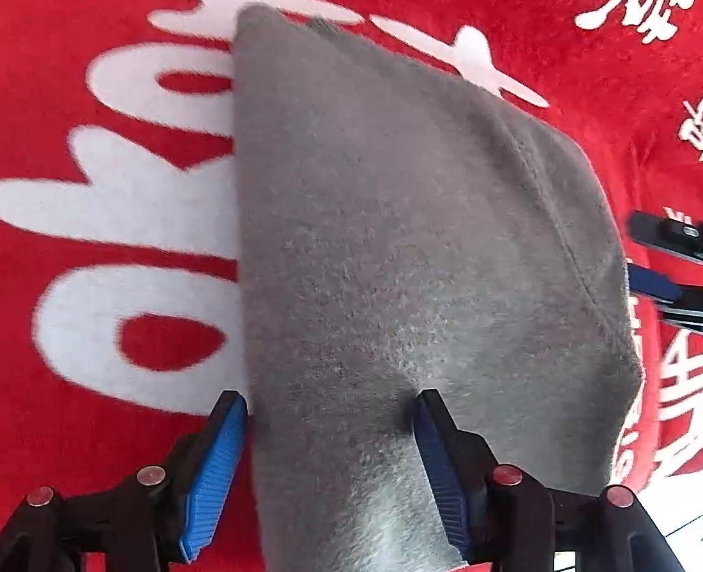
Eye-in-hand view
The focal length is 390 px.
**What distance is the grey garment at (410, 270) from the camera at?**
0.141 m

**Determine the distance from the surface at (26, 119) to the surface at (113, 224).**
0.090 m

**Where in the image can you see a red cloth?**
(6, 129)

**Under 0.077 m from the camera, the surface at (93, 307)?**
No

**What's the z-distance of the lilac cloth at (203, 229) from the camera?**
Can't see any lilac cloth

